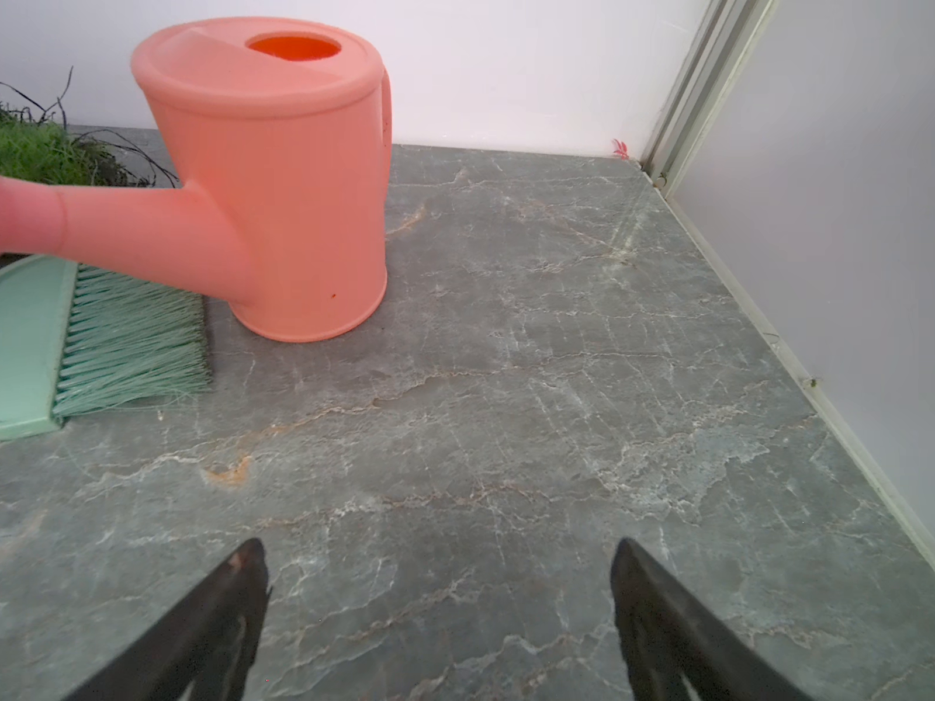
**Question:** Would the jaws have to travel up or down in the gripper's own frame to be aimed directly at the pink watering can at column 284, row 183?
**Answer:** up

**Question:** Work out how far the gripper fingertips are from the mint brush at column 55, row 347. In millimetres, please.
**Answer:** approx. 220 millimetres

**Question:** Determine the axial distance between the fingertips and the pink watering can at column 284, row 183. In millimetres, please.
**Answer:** approx. 95 millimetres

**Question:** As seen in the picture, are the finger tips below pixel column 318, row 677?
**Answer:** no

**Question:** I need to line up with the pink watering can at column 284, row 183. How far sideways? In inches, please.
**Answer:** 2.3 inches to the left

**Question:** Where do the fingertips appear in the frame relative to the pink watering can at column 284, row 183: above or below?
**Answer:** below

